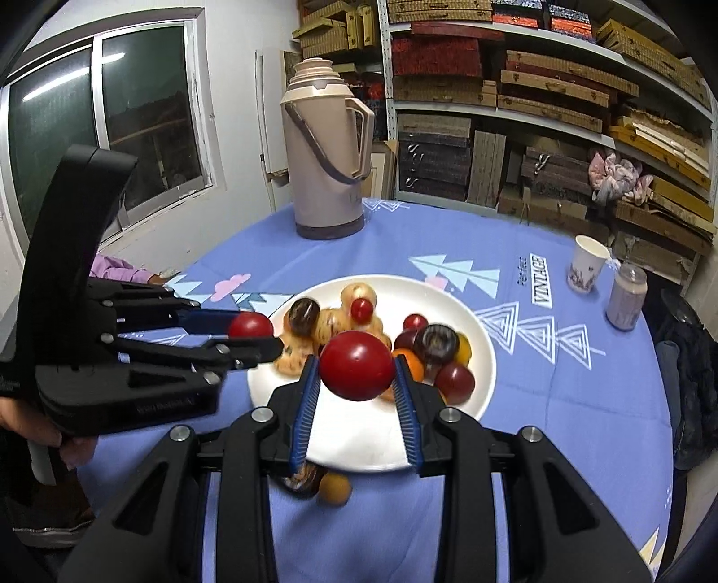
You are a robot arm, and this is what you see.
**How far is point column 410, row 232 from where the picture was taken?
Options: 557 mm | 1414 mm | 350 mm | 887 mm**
557 mm

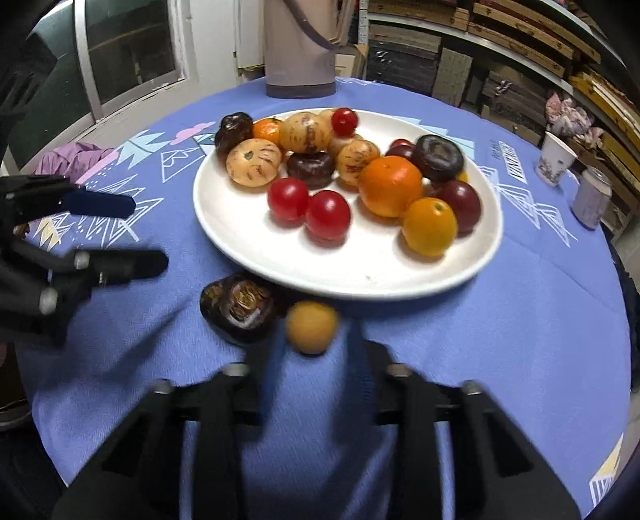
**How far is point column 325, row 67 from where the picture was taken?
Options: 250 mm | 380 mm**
380 mm

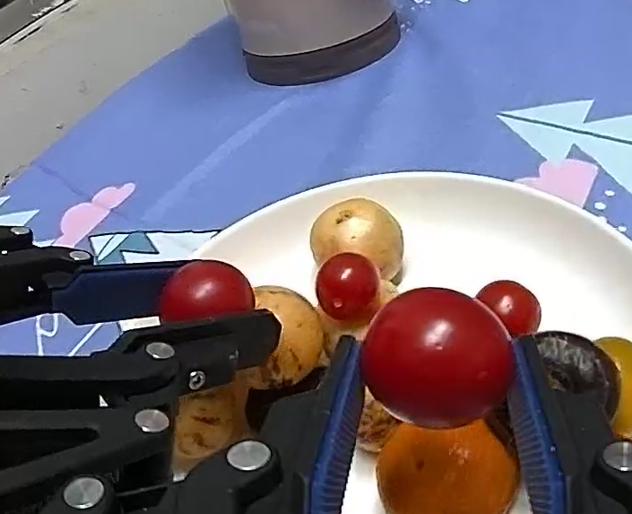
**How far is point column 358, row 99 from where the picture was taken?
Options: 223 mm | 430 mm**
430 mm

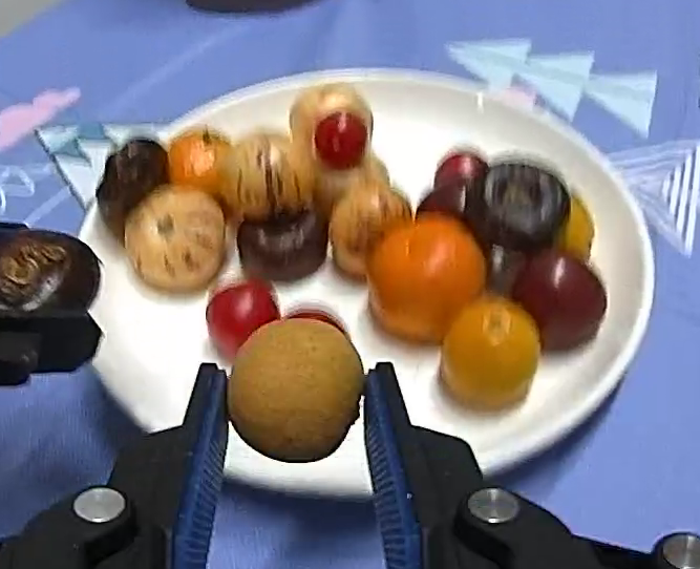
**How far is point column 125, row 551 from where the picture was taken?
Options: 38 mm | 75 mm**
75 mm

